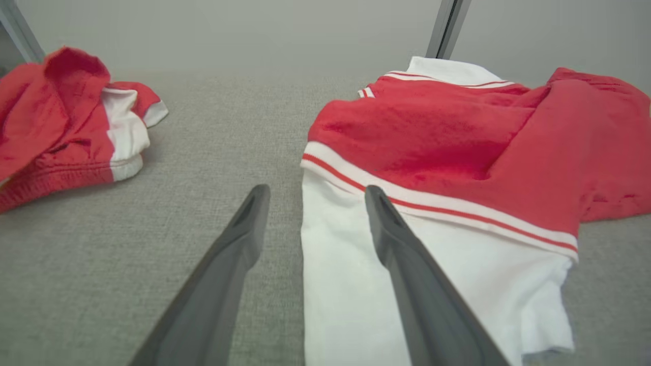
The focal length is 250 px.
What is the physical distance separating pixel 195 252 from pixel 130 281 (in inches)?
1.33

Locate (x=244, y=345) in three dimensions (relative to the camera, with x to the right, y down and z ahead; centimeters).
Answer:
(-3.6, 7.5, 10.8)

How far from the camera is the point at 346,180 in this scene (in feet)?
0.50

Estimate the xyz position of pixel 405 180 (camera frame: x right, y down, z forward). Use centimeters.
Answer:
(5.3, 0.2, 16.3)

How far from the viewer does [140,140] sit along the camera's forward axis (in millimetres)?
174

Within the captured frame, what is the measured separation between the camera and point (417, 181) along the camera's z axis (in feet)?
0.53

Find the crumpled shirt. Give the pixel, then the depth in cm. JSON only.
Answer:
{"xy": [66, 117], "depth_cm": 17.7}

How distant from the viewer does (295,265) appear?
134mm

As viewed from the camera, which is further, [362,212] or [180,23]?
[180,23]

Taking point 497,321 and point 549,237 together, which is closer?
point 497,321

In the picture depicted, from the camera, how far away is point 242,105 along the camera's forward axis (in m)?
0.26

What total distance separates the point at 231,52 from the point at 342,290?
650 millimetres

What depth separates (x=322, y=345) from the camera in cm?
10.6

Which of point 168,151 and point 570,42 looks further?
point 570,42

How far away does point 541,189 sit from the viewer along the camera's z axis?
145 millimetres

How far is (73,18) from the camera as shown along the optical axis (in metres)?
0.54

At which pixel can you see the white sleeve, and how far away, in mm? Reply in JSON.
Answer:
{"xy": [346, 285], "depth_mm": 123}

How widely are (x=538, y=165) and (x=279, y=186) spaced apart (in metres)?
0.17

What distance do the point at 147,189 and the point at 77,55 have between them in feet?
0.42
